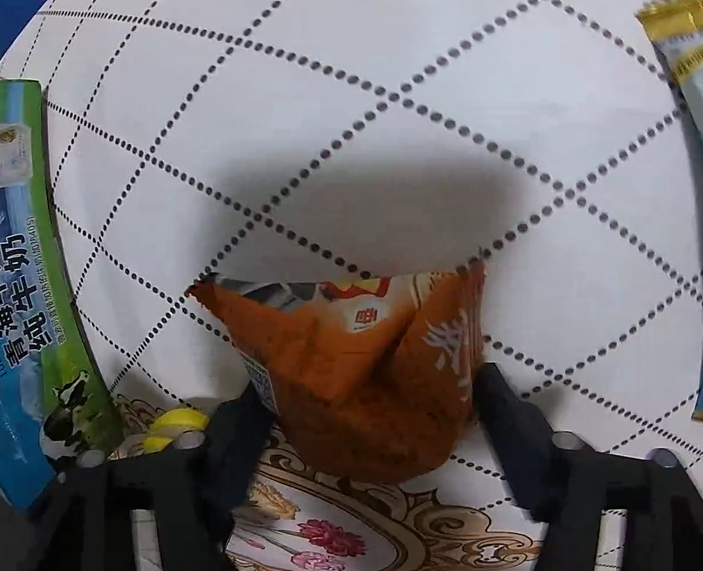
<question>Say the depth of the spot at (452, 217).</question>
<answer>approximately 11.8 cm</answer>
<question>Say the depth of the spot at (534, 417).</question>
<answer>approximately 8.2 cm</answer>
<question>Say the depth of the spot at (246, 544).</question>
<answer>approximately 24.4 cm</answer>
<question>Say the depth of the spot at (502, 318).</question>
<answer>approximately 12.6 cm</answer>
<question>Say the depth of the spot at (677, 349).</question>
<answer>approximately 10.8 cm</answer>
<question>Say the depth of the spot at (273, 199).</question>
<answer>approximately 13.3 cm</answer>
